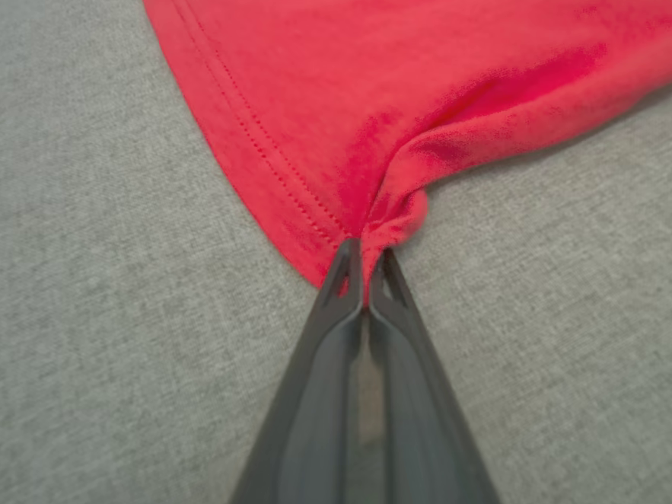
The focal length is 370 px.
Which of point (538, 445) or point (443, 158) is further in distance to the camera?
point (443, 158)

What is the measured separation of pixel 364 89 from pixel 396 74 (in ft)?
0.037

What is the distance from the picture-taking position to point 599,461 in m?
0.076

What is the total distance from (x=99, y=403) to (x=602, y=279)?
12.3cm

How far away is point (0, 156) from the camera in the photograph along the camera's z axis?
0.122 metres

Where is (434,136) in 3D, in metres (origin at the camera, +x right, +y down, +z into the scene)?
(0.027, -0.032, 0.100)

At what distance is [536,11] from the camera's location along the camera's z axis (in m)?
0.114

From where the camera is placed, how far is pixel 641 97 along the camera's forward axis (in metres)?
0.104

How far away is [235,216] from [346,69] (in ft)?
0.199

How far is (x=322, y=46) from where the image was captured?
124 mm

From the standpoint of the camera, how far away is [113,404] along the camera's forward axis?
88 mm

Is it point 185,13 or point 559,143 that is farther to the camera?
point 185,13

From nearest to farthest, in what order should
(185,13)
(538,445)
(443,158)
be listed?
1. (538,445)
2. (443,158)
3. (185,13)

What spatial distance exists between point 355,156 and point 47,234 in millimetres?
90

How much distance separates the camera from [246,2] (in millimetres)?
137

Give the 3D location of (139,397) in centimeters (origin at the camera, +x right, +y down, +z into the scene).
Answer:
(-4.5, 3.3, 8.8)

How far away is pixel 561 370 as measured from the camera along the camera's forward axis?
82mm

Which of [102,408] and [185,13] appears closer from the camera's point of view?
[102,408]

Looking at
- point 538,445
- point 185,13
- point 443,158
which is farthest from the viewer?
point 185,13

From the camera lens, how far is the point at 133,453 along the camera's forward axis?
0.084m

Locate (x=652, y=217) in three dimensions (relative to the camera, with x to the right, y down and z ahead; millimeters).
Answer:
(83, -9, 91)

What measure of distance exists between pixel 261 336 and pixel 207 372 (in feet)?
0.048

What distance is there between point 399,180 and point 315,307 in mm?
42
